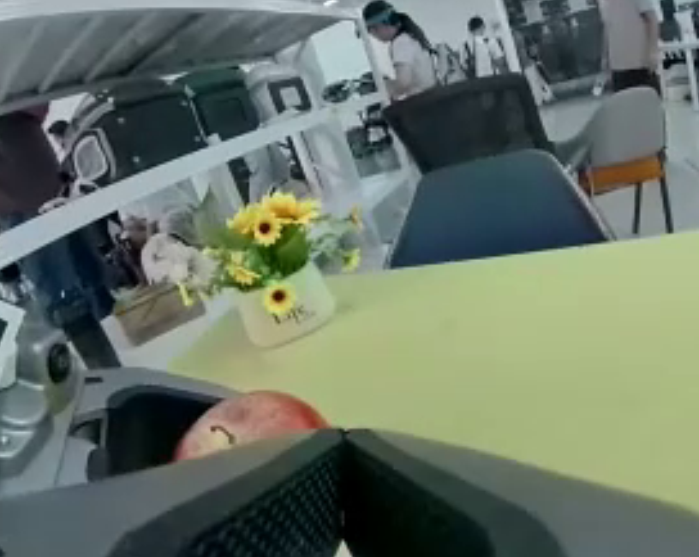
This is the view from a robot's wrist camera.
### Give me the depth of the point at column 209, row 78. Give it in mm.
Seen from the camera, the point at column 209, row 78 lies at a depth of 1100 millimeters.

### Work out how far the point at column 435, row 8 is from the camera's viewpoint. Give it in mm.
The point at column 435, row 8 has a depth from the camera of 4572 millimeters.

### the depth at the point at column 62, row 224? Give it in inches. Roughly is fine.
The depth of the point at column 62, row 224 is 25 inches.

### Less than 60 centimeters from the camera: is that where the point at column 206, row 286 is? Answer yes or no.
yes

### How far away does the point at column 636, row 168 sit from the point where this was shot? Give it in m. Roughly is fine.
The estimated depth of the point at column 636, row 168 from the camera is 1.31 meters.

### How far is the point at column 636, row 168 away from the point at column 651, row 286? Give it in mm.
As the crow flies, the point at column 636, row 168 to the point at column 651, row 286 is 1350 millimeters.

